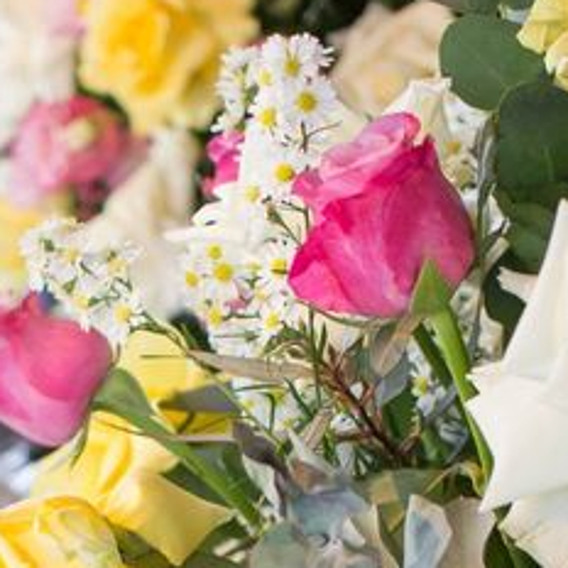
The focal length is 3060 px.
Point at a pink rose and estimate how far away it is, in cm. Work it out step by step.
Pixel: (378, 221)
Opposite edges: (339, 314), (417, 121)
Span in pixels = √((417 − 339)² + (314 − 121)²) = 208 px
Actual span ≈ 5.6 cm
Depth = focal length × actual span ÷ span in pixels = 3060 × 5.6 ÷ 208 = 82.4 cm
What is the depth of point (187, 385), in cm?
96.3
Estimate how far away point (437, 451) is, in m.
0.88
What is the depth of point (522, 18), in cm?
87.6
